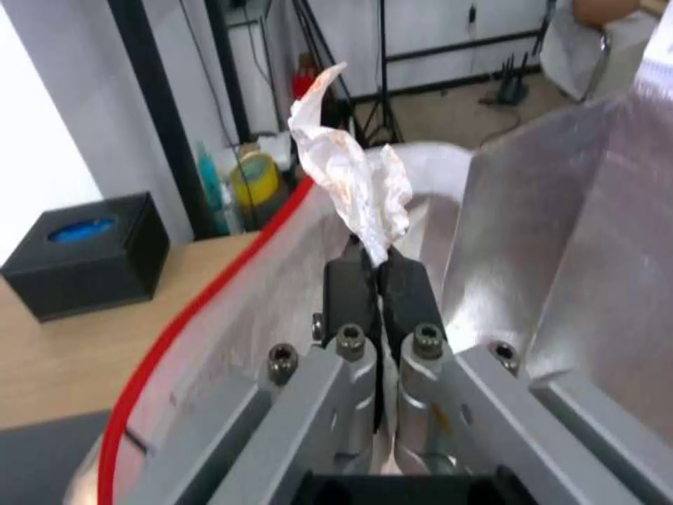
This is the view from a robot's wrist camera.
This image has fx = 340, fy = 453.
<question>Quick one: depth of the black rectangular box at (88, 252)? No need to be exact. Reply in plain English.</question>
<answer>The camera is 54cm from the black rectangular box at (88, 252).</answer>
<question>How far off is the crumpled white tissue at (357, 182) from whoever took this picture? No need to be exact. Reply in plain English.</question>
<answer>Maybe 13cm.</answer>
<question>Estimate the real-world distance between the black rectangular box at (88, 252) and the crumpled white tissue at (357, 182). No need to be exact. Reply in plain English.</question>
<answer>Around 58cm, point to point.</answer>
